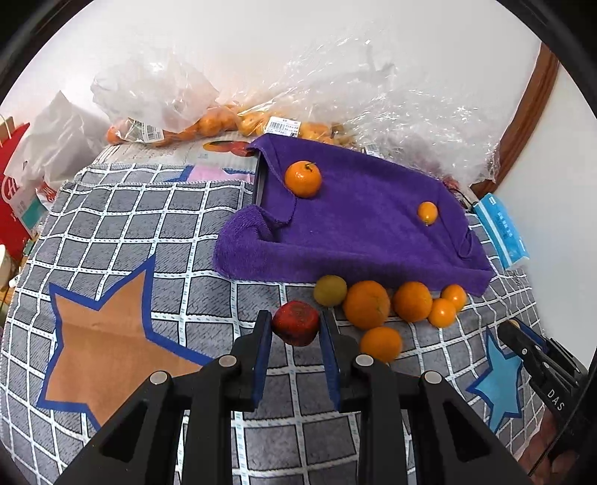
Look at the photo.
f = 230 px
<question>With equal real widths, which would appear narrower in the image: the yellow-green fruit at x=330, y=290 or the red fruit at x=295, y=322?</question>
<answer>The yellow-green fruit.</answer>
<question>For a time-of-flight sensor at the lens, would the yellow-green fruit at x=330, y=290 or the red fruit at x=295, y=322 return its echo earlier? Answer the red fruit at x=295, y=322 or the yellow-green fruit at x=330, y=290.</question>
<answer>The red fruit.</answer>
